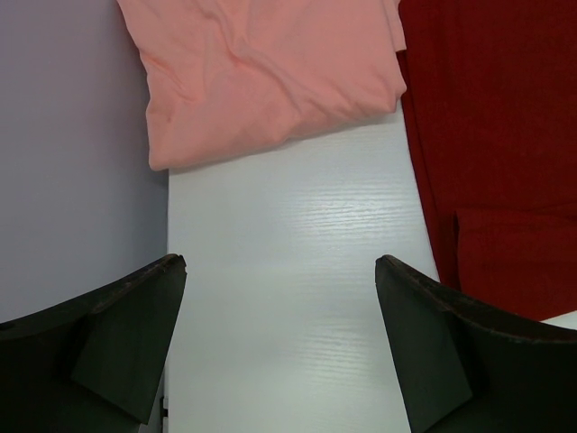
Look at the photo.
Prompt: how far away is pixel (452, 287) from pixel (171, 169)
Answer in cm.
Response: 28.1cm

Prompt: Not the pixel distance, the real one: how far is pixel (489, 309) from pixel (469, 22) (cm)?
Response: 30.3cm

Prompt: how far is pixel (260, 93) from pixel (370, 327) in real life
Answer in cm.
Response: 22.1cm

Prompt: From the camera, how far is pixel (260, 93) (cm)?
Response: 30.1cm

Prompt: Tell me how far into the scene pixel (469, 22) sits, measured from the camera. Answer in cm.
Response: 29.6cm

